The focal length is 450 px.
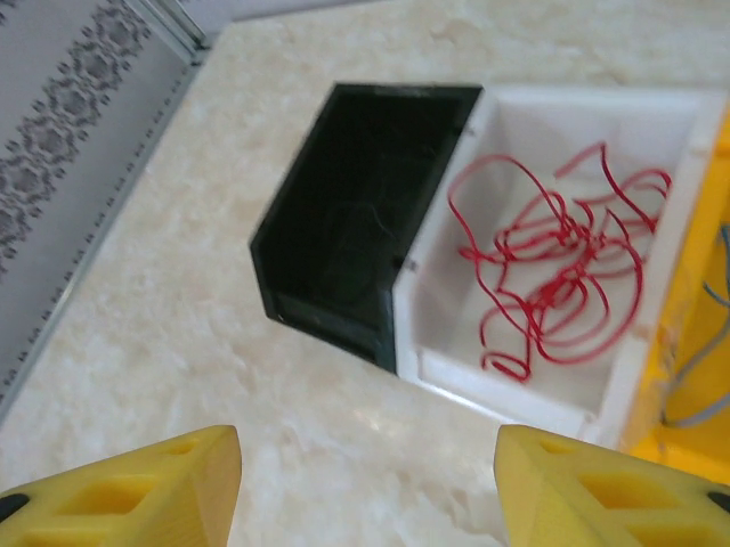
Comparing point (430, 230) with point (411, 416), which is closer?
point (430, 230)

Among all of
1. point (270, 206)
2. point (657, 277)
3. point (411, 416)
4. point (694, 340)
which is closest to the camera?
point (657, 277)

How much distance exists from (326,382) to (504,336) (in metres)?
0.133

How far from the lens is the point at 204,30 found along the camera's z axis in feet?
2.185

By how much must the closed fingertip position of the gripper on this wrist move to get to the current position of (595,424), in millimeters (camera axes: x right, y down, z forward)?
(105, 32, 111)

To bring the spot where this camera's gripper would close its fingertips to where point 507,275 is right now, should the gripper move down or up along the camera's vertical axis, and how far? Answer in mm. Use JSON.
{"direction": "up", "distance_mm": 37}

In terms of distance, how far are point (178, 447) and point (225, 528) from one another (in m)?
0.020

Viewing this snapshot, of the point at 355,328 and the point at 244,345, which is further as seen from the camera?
the point at 244,345

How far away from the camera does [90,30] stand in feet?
1.918

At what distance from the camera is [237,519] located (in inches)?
12.69

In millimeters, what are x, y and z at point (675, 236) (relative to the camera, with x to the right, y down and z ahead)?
(134, -18, 192)

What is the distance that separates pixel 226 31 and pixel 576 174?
53.4cm

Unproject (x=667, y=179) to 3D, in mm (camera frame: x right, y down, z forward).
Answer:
(175, -57, 257)

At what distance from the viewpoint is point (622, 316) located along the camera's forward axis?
0.258 m

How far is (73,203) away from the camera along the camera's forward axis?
61.0 centimetres

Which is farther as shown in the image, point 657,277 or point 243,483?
point 243,483

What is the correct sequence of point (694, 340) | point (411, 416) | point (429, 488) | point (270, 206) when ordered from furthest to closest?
point (270, 206), point (411, 416), point (429, 488), point (694, 340)

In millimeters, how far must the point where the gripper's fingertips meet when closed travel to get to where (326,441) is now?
237

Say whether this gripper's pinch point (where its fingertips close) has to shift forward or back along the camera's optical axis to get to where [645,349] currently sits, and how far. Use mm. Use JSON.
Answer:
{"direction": "forward", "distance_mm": 87}

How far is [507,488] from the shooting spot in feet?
0.286

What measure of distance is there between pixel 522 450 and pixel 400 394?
230 mm

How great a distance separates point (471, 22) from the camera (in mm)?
408

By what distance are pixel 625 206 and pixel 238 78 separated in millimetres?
466

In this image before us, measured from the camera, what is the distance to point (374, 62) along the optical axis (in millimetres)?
447

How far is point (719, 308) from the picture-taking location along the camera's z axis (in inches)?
9.31

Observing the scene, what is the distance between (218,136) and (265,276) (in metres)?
0.281

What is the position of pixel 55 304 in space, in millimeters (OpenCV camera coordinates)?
(-431, 37, 618)
